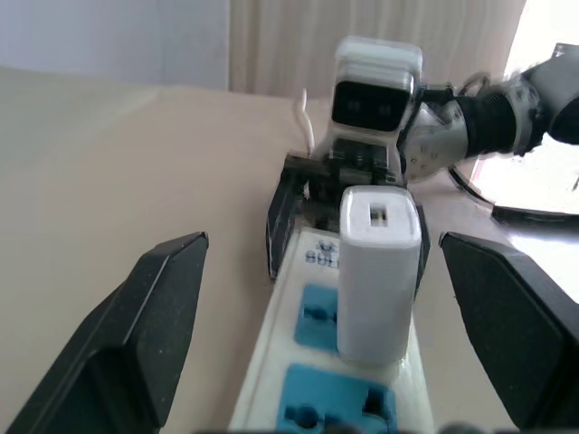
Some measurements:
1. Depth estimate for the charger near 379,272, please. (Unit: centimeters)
Estimated at 10.0 centimeters.
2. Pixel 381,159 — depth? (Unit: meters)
Around 0.212 meters.
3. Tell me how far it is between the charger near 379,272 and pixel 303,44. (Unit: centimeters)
Somewhere around 103.9 centimeters.
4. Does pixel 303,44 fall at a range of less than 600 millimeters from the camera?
no
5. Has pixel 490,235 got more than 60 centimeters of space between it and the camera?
no
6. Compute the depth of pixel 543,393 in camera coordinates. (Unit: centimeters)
Roughly 6.3 centimeters from the viewpoint.
